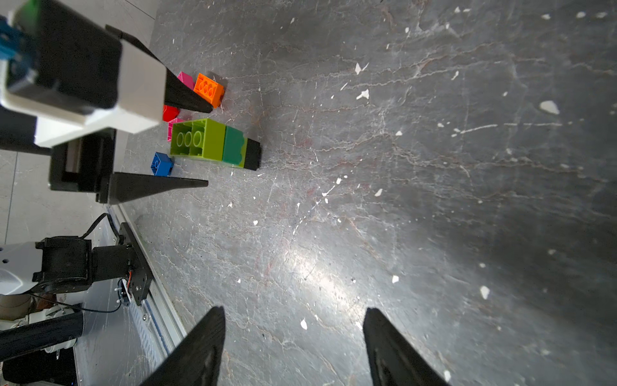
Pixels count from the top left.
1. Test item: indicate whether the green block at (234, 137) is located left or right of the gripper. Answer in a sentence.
The answer is left.
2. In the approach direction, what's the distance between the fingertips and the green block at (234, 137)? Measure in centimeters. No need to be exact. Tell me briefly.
15 centimeters more.
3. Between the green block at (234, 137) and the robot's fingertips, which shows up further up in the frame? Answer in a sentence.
In the frame, the green block at (234, 137) appears further up.
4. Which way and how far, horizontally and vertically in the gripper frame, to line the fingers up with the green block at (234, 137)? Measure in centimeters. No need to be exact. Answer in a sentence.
Move the gripper 6 centimeters left and 4 centimeters up.
